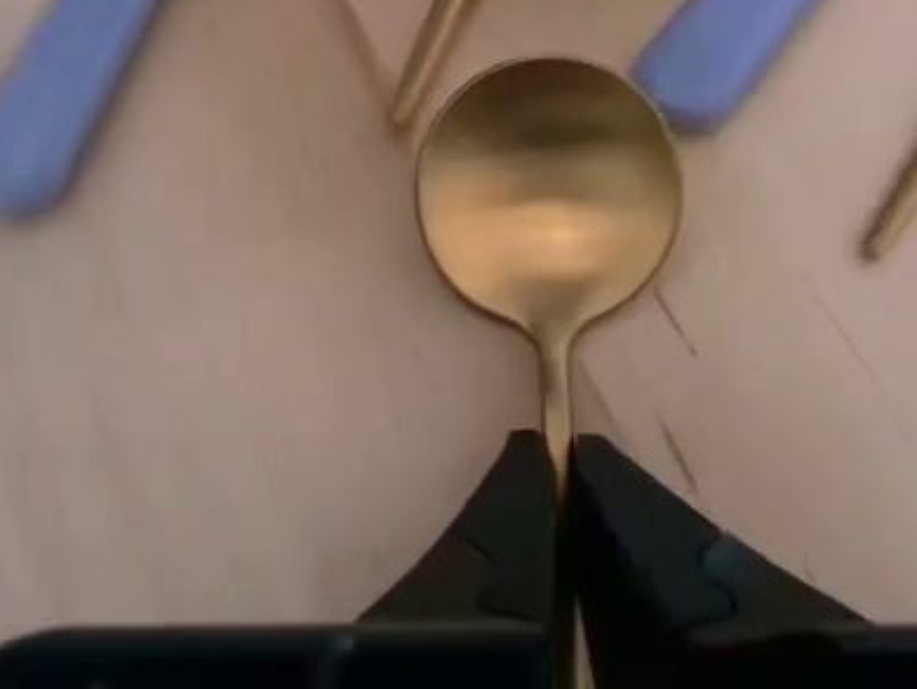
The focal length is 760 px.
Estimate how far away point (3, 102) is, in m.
0.118
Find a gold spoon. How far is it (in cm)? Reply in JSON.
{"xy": [546, 165], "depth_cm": 10.9}
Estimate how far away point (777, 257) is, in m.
0.112
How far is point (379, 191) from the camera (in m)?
0.117
